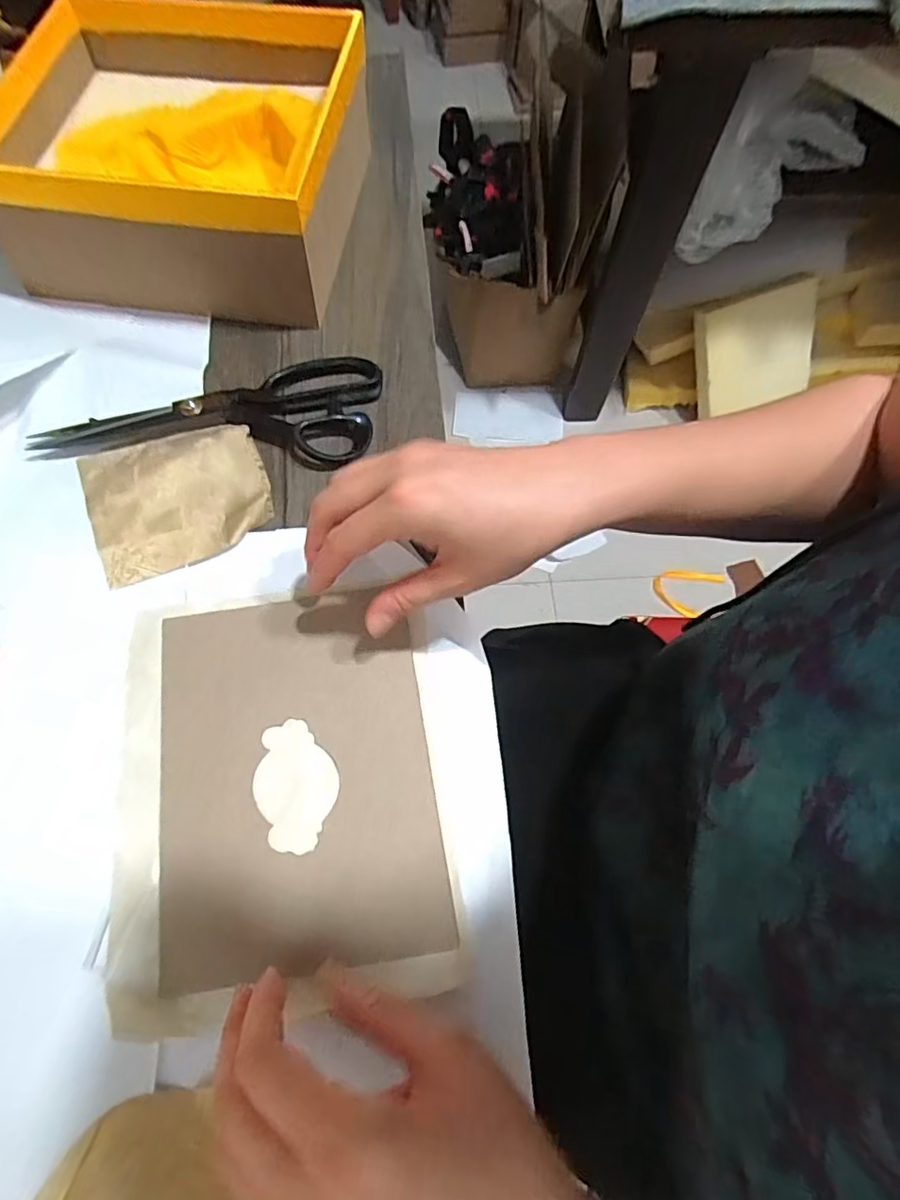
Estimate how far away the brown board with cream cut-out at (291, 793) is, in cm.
32.8
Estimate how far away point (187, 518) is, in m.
0.385
